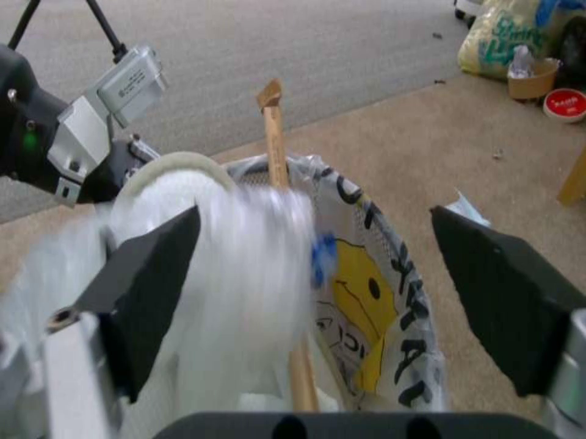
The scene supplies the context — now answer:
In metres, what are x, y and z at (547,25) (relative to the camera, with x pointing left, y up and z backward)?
(-0.893, 0.508, -1.031)

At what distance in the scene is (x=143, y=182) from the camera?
0.171 meters

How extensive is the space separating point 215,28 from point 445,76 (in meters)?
1.234

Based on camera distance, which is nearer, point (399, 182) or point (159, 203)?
point (159, 203)

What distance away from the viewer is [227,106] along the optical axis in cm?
108.0

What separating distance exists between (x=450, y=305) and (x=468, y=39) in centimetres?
105.7

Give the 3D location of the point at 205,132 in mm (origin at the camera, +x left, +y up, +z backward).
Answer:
(288, 213, -969)

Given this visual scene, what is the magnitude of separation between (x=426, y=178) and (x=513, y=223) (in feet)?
0.689

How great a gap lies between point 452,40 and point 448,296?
4.491 ft

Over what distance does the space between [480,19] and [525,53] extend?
232mm

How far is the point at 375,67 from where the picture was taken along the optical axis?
51.17 inches

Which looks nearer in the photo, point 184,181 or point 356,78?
point 184,181

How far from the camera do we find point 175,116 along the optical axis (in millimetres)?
1035

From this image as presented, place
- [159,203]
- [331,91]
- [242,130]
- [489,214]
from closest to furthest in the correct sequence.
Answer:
1. [159,203]
2. [489,214]
3. [242,130]
4. [331,91]

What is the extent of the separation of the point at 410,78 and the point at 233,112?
2.403ft

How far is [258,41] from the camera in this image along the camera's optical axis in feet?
5.075

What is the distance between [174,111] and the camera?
1.055 m

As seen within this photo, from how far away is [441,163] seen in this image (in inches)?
32.77

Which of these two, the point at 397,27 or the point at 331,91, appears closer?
the point at 331,91

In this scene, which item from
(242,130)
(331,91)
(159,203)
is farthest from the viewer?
(331,91)

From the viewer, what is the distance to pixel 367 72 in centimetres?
126.1

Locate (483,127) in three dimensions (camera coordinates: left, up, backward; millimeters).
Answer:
(-618, 223, -957)

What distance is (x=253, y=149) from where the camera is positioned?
35.02 inches
